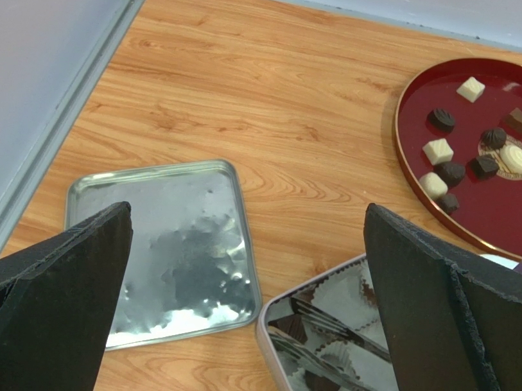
Should the TCP slide left or right to align with the lid? I'd say left.
Range to the lid? It's about 42.9 cm away.
